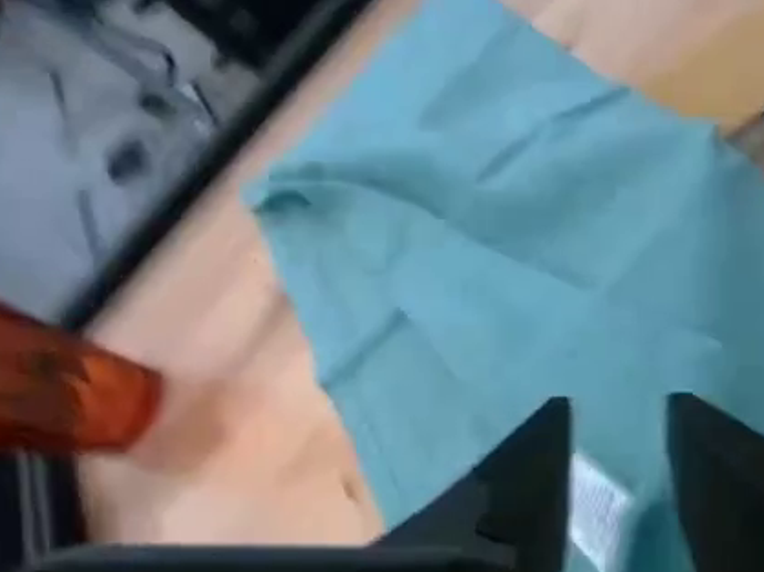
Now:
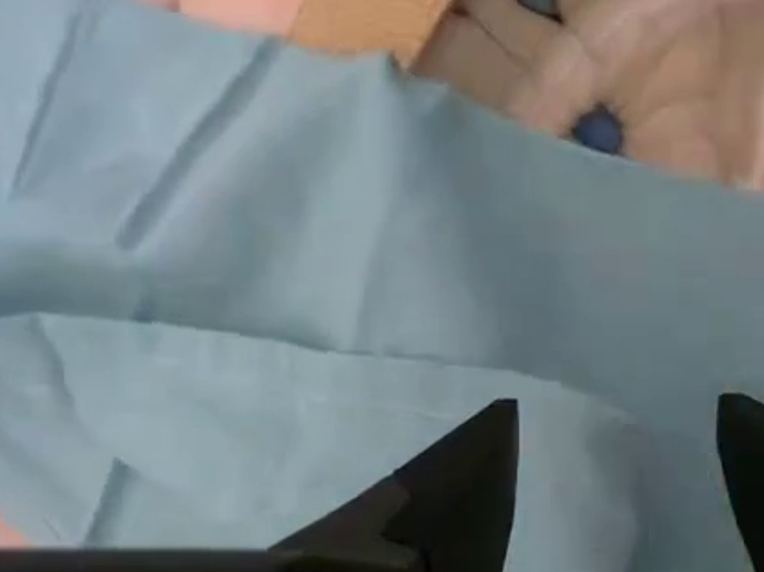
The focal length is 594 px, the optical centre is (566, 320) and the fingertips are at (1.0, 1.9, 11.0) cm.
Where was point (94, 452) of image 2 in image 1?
[384, 298]
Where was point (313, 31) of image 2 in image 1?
[662, 92]
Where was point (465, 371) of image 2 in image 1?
[679, 331]
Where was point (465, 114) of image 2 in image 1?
[752, 179]
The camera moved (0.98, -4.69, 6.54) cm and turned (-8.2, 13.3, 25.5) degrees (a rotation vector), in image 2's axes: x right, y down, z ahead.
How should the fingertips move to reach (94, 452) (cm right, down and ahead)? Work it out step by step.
Same point in image 1: (384, 298)
Lens distortion: small
With the camera's turn undone = (384, 298) rotated by (8.2, -13.3, -25.5) degrees = (211, 331)
Shift in y = 331 − 452 = -121 px
Pixels from centre = 331 − 320 = 11 px
Depth = (focal length × move down − pixels from centre × move ahead) / shift = (594 × (-4.69) − 11 × 6.54) / (-121) = (-2785.86 − 71.94) / (-121) = -2857.8 / (-121) = 23.6 cm
Right of the camera ≈ -19.0 cm
Down from the camera ≈ 5.3 cm
From the fingertips = (right, down, depth) − fingertips = (-19.0, 5.3, 23.6) − (1.0, 1.9, 11.0) = (-20.0, 3.4, 12.6) cm
Between the fingers? no
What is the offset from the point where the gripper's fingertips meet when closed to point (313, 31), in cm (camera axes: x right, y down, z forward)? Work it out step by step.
Same point in image 1: (662, 92)
Lens distortion: small
With the camera's turn undone = (662, 92) rotated by (8.2, -13.3, -25.5) degrees = (393, -2)
Shift in x = 393 − 313 = 80 px
Pixels from centre = 393 − 566 = -173 px
Depth = (focal length × move right − pixels from centre × move ahead) / shift = (594 × 0.98 − (-173) × 6.54) / 80 = (582.12 − (-1131.42)) / 80 = 1713.54 / 80 = 21.4 cm
Right of the camera = (x − centre x) × depth / focal length = (313 − 566) × 21.4 / 594 = -9.1 cm
Down from the camera = (y − centre y) × depth / focal length = (31 − 320) × 21.4 / 594 = -10.4 cm
From the fingertips = (right, down, depth) − fingertips = (-9.1, -10.4, 21.4) − (1.0, 1.9, 11.0) = (-10.1, -12.3, 10.4) cm
Between the fingers? no
